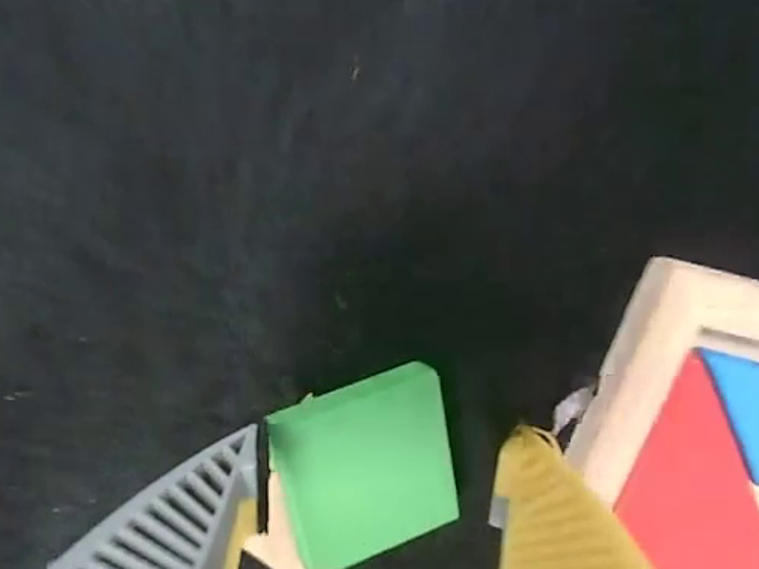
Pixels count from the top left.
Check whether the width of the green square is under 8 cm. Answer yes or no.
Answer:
yes
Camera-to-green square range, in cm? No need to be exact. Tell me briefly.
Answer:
Around 13 cm.
